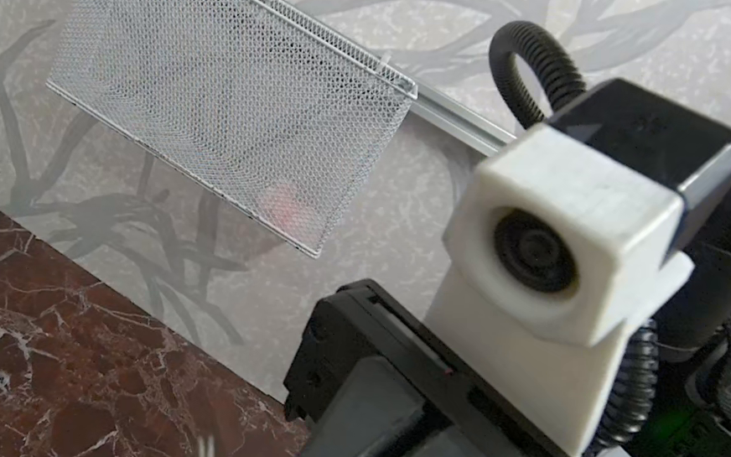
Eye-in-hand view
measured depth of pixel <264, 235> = 27.6 in
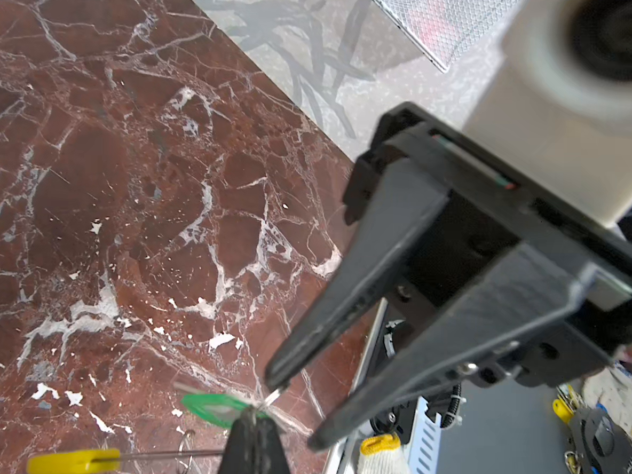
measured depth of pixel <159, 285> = 12.9 in
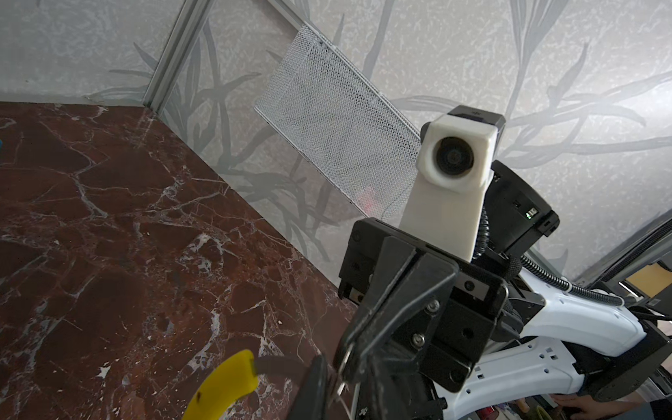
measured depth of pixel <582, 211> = 22.0 in
